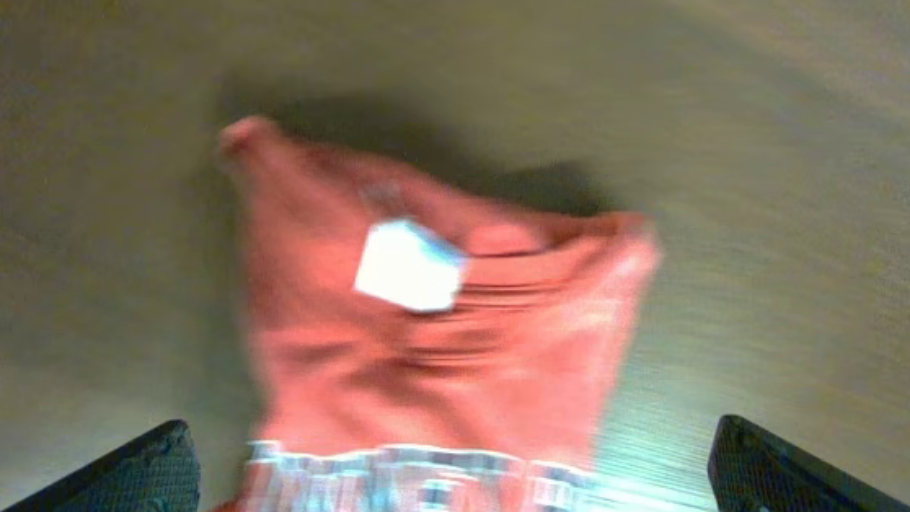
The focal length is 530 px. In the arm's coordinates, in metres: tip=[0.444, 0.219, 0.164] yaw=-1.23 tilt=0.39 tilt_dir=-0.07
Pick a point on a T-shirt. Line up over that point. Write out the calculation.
T-shirt: at (426, 431)
Spot straight below the gripper: (405, 312)
Offset right in the image ≈ 0.009 m
Offset up in the image ≈ -0.049 m
Image right, in the arm's axes = (cos(yaw), sin(yaw)) = (cos(-1.23), sin(-1.23)) = (0.334, -0.942)
Image up, in the arm's axes = (-sin(yaw), cos(yaw)) = (0.942, 0.334)
Move = offset right · image right + offset up · image up = 0.009 · (0.334, -0.942) + (-0.049) · (0.942, 0.334) = (-0.043, -0.025) m
Target = tip + move = (0.444, 0.219) + (-0.043, -0.025) = (0.401, 0.194) m
Length of the move = √((-0.043)² + (-0.025)²) = 0.050 m
Lined up to begin with (within 0.02 m)? 0.050 ≥ 0.02, so no
